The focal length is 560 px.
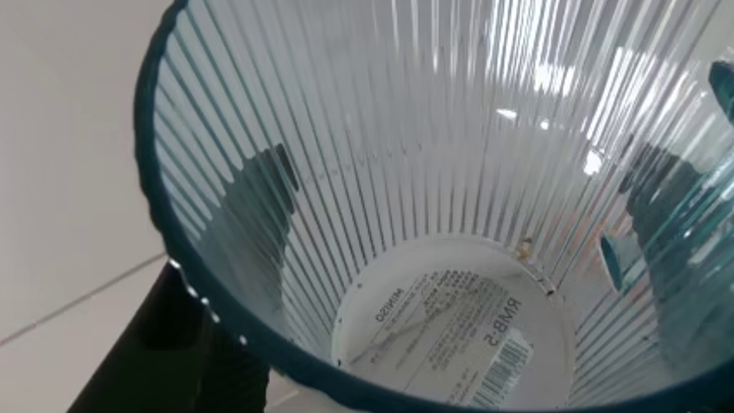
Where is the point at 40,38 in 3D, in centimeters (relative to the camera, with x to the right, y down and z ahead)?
(-18.9, -9.8, 33.6)

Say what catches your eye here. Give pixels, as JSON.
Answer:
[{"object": "ribbed pale-blue transparent plastic cup", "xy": [510, 158]}]

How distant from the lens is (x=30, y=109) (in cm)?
33.5

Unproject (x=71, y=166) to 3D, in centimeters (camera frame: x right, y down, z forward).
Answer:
(-16.8, -2.3, 33.2)

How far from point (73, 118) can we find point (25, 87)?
0.032 meters

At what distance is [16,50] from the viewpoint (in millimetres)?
335

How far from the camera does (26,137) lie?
0.333m

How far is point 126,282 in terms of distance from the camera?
32.9 centimetres

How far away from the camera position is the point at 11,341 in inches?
12.91

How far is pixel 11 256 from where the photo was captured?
0.327 metres

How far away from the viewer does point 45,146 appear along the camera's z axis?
1.093ft

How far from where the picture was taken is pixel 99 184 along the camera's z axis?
331 millimetres
